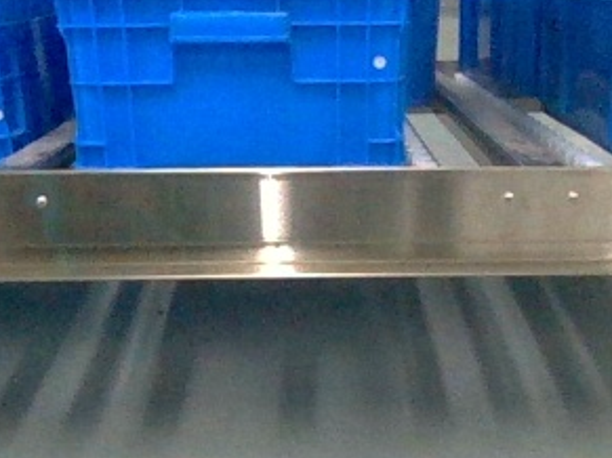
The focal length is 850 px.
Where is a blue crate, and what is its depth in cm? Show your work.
Location: (234, 72)
Endpoints: (71, 77), (403, 72)
Size in pixels = √((403 − 71)² + (77 − 72)²) = 332 px
Physical size ≈ 29.8 cm
Depth = focal length × physical size / size in pixels = 850 × 29.8 / 332 = 76.3 cm
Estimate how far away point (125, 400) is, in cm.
107.5
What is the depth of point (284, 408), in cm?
105.6
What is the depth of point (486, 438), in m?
1.003
